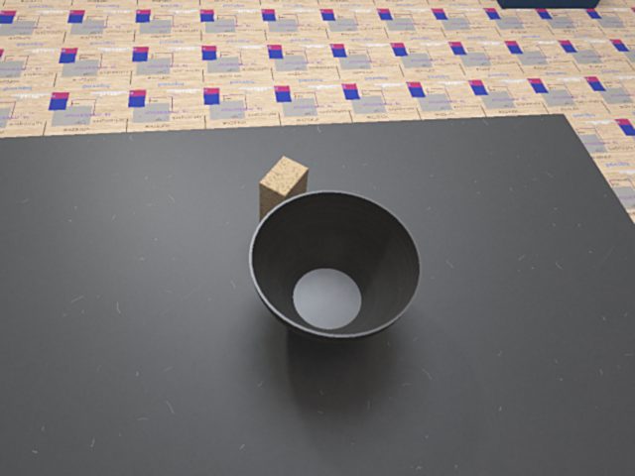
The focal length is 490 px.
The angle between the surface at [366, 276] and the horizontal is 50 degrees.
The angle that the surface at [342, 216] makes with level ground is 67 degrees.
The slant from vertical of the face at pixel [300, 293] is 90 degrees.
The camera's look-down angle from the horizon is 55 degrees.
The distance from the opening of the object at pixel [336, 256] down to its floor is 7.7 cm.
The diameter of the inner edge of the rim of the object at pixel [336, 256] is 15.1 cm.
